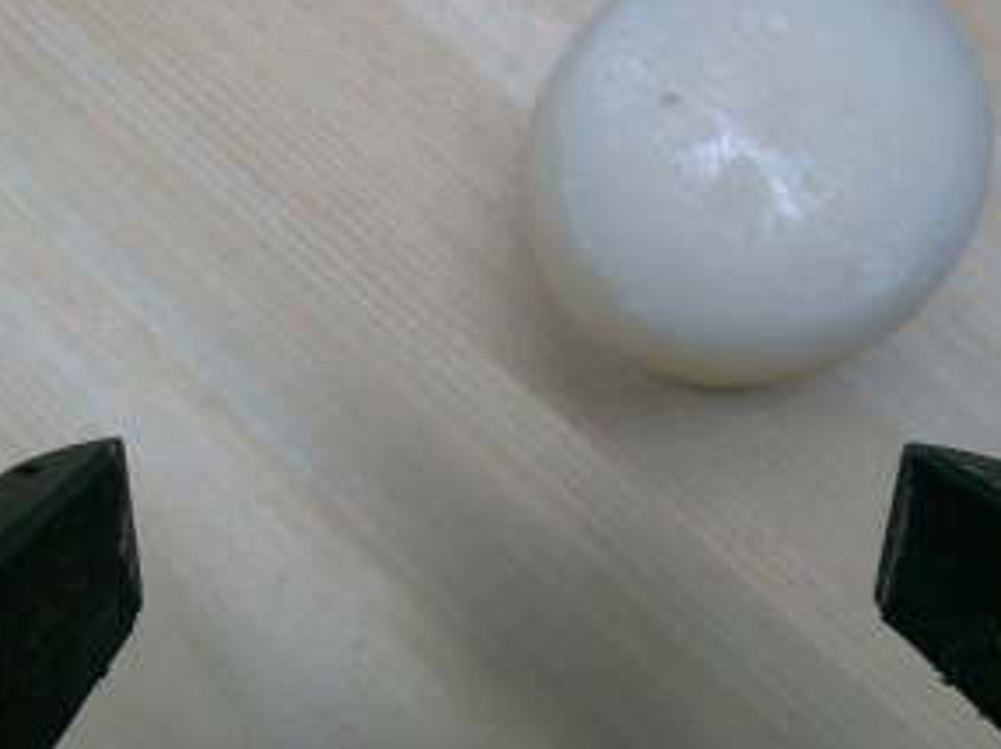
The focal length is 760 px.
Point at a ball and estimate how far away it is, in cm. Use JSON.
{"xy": [761, 180], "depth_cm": 10.4}
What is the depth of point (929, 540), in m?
0.08
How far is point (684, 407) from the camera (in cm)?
14.2
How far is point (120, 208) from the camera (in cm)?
15.4
